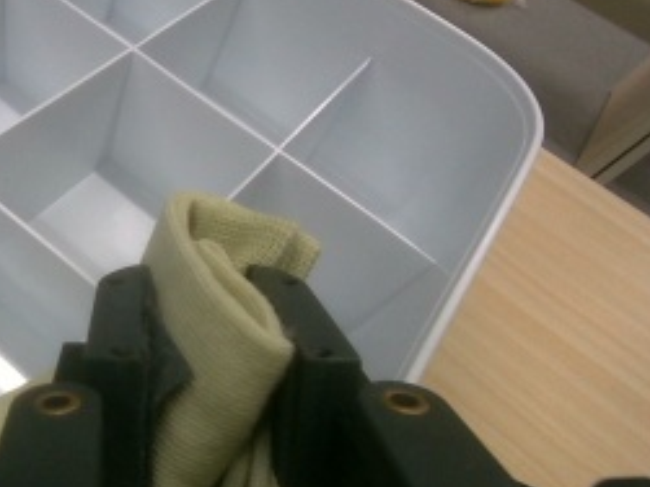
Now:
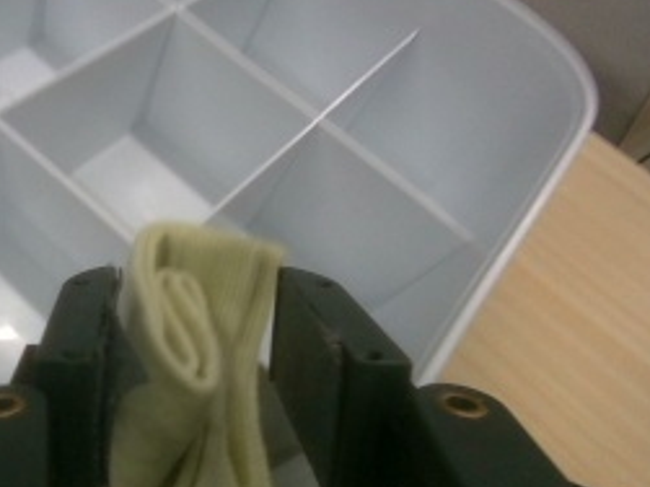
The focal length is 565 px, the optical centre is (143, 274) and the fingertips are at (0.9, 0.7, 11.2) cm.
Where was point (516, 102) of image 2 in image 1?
[469, 125]
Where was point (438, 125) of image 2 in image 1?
[398, 150]
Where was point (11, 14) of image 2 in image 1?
out of view
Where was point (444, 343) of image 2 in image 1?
[415, 363]
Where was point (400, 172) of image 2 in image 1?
[364, 195]
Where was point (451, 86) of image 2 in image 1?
[407, 112]
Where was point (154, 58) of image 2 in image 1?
[114, 97]
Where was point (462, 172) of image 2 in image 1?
[423, 194]
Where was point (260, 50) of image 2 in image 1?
[221, 83]
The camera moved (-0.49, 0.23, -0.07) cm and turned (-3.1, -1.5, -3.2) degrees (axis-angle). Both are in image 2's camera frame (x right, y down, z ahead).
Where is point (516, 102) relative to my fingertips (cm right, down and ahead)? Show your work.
Same point in image 1: (469, 125)
Lens distortion: small
With the camera's turn undone = (469, 125) rotated by (3.1, 1.5, 3.2) degrees = (503, 109)
Parallax in x = 503 - 516 = -13 px
Pixels from centre = 503 - 143 = 360 px
Depth = (focal length * move right - pixels from centre * move ahead) / parallax = (565 * (-0.49) - 360 * (-0.07)) / (-13) = (-276.85 - (-25.2)) / (-13) = -251.65 / (-13) = 19.4 cm
Right of the camera = (x - centre x) * depth / focal length = (516 - 143) * 19.4 / 565 = 12.8 cm
Down from the camera = (y - centre y) * depth / focal length = (102 - 274) * 19.4 / 565 = -5.9 cm
From the fingertips = (right, down, depth) - fingertips = (12.8, -5.9, 19.4) - (0.9, 0.7, 11.2) = (11.9, -6.6, 8.2) cm
Is that point where the fingertips would close? no
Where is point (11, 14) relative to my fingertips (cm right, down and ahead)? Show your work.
Same point in image 1: out of view, so can't triangulate
Depth by eye ~ 22.0 cm
Right of the camera = (x - centre x) * depth / focal length = (11 - 143) * 22.0 / 565 = -5.1 cm
Down from the camera = (y - centre y) * depth / focal length = (14 - 274) * 22.0 / 565 = -10.1 cm
From the fingertips = (right, down, depth) - fingertips = (-5.1, -10.1, 22.0) - (0.9, 0.7, 11.2) = (-6.0, -10.8, 10.8) cm
Is that point where the fingertips would close? no
